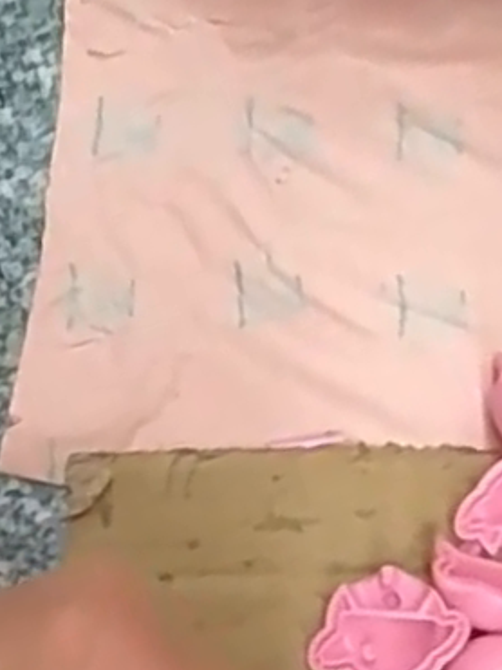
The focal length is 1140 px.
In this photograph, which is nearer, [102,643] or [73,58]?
[102,643]

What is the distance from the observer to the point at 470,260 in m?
0.324

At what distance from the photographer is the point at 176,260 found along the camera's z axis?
0.314m

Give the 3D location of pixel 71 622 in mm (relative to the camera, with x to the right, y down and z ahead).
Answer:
(-33, 52, 205)

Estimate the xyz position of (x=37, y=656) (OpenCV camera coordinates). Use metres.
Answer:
(-0.039, 0.058, 0.202)

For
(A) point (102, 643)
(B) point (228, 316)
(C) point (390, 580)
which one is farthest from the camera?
(B) point (228, 316)

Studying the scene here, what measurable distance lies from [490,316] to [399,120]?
62mm

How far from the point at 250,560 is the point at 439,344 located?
0.259 ft

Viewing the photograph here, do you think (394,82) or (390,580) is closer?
(390,580)

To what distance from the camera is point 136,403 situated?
30.2 centimetres

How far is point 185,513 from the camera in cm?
29.5

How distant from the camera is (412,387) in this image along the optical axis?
31.2 centimetres

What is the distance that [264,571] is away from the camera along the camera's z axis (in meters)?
0.294

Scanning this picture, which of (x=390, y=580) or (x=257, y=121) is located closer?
(x=390, y=580)

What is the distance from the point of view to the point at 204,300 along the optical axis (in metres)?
0.312

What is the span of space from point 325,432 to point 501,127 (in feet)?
0.337

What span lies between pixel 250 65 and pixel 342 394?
9.9cm

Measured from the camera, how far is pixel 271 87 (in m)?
0.331

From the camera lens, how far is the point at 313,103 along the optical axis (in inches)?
12.98

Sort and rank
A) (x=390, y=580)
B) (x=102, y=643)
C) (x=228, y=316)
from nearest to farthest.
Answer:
(x=102, y=643), (x=390, y=580), (x=228, y=316)

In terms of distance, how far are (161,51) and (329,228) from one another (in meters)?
0.071

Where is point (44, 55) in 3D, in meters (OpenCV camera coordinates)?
(-0.060, -0.081, 0.328)

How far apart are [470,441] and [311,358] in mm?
47
